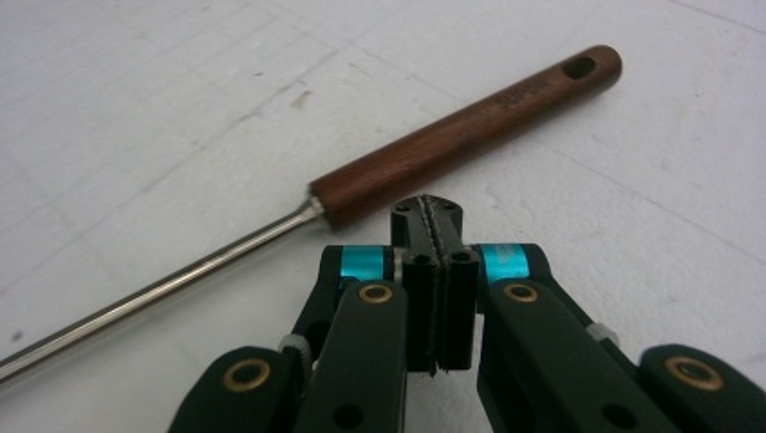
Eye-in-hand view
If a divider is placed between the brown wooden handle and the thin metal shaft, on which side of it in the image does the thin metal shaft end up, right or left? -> left
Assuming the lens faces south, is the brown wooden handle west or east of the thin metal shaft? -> west
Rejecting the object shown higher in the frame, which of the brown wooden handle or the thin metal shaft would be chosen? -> the thin metal shaft
